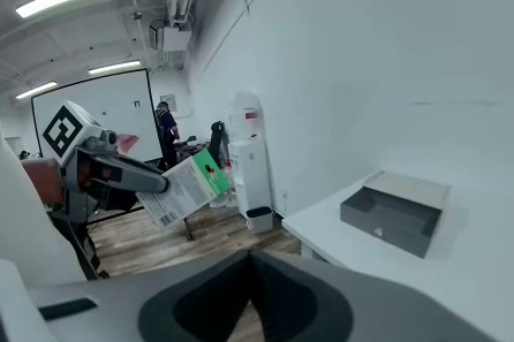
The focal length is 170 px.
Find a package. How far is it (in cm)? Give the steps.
Pixel: (184, 188)
Opposite edges: (169, 169), (196, 210)
Span in the image = √((196 - 169)² + (210 - 169)²) = 49 px
Physical span ≈ 7.2 cm
Distance = focal length · physical span / span in the image = 170 · 7.2 / 49 = 25.0 cm
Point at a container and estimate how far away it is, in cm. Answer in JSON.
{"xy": [394, 212], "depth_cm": 40.0}
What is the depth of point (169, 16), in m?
2.067
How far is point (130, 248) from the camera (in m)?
1.484
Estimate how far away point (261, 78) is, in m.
1.448
